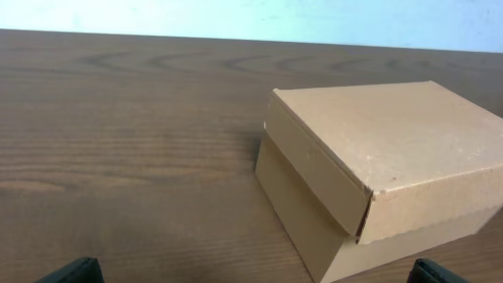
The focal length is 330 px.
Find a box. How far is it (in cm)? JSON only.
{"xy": [393, 165], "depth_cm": 20.7}
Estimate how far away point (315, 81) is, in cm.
53.0
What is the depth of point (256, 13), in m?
0.593
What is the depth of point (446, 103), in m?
0.305
